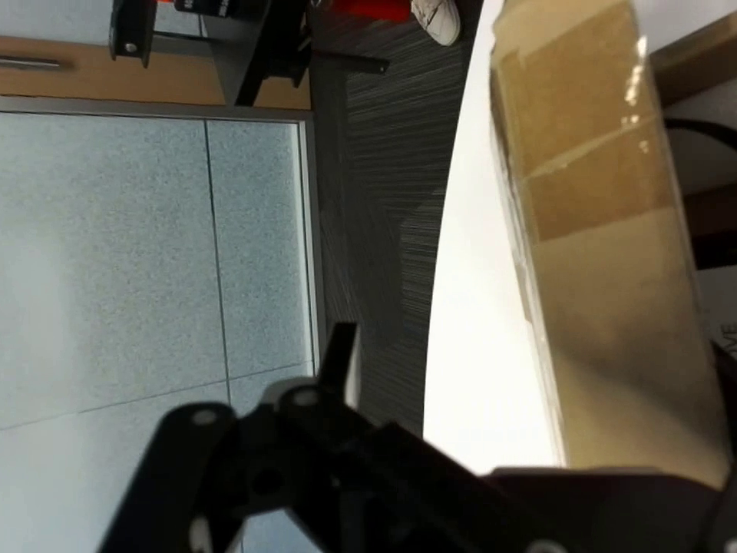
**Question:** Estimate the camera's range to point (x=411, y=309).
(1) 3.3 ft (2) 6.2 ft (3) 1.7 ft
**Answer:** (2) 6.2 ft

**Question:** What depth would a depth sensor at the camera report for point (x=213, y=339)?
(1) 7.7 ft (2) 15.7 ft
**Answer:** (1) 7.7 ft

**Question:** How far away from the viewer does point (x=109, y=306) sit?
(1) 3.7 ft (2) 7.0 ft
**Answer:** (2) 7.0 ft

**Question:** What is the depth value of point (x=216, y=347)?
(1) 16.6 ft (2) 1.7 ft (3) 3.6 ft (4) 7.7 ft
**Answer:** (4) 7.7 ft

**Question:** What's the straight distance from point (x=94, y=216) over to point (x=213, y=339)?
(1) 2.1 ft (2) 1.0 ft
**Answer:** (1) 2.1 ft

